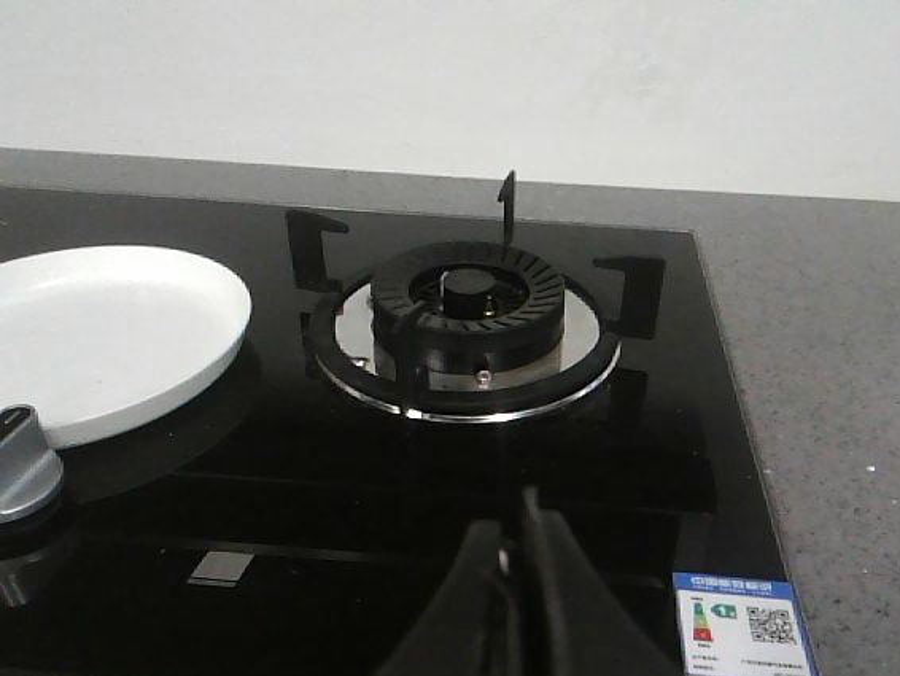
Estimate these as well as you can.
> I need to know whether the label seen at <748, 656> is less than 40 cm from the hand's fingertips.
yep
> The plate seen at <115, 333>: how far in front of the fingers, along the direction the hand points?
around 31.1 cm
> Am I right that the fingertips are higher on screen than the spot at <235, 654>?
yep
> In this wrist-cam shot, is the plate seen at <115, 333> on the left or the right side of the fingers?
left
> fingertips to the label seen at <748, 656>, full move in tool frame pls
right: 8.2 cm, down: 12.3 cm and forward: 12.7 cm
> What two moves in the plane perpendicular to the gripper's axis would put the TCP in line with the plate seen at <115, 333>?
left: 21.8 cm and down: 6.5 cm
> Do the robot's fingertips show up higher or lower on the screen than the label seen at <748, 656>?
higher
